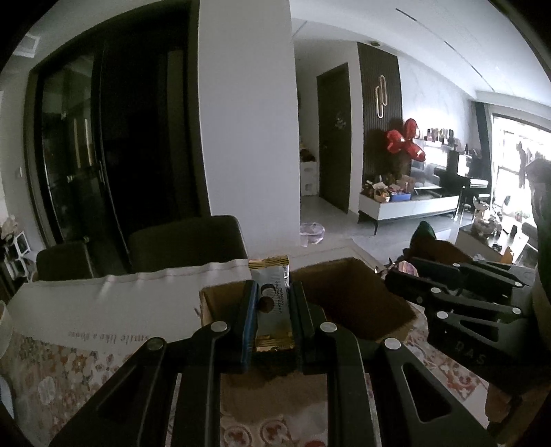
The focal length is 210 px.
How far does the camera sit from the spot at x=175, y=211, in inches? Roughly 54.1in.
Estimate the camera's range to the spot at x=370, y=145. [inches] Roughly 84.2in.
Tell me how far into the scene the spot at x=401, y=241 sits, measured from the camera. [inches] Roughly 80.1in.
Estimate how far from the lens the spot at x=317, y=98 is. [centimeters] Roughly 283.8cm.
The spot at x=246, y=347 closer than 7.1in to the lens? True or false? True.
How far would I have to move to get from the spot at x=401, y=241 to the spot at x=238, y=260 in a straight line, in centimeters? Roughly 209.8cm.
